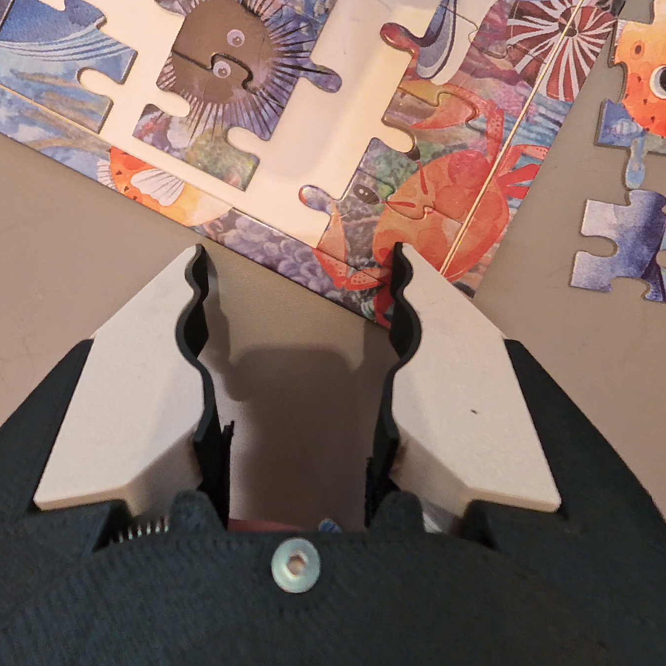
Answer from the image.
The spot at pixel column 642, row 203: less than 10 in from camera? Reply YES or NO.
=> YES.
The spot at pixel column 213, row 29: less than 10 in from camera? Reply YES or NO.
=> YES.
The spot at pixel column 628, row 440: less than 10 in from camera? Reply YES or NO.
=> YES.
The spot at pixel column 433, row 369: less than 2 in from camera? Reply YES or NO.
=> NO.
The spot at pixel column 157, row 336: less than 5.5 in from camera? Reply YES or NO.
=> YES.
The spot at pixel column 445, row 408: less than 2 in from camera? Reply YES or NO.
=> NO.
